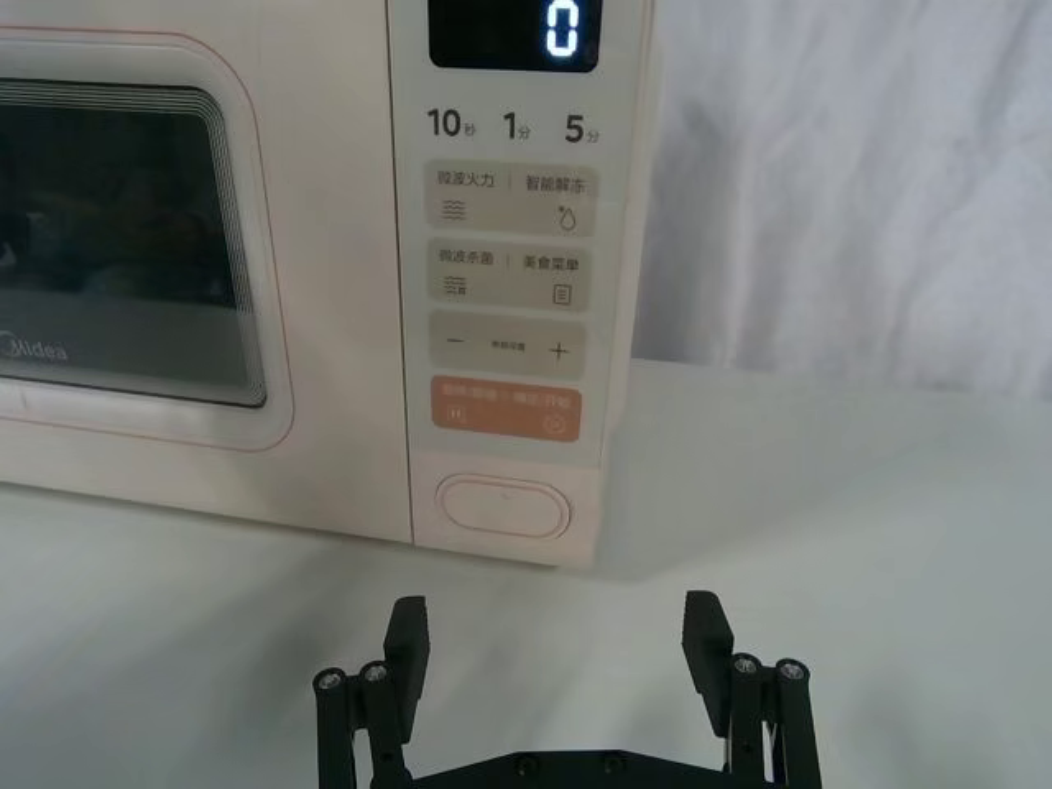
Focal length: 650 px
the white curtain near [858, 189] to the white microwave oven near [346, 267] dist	17.9 inches.
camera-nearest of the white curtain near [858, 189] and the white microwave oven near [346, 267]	The white microwave oven.
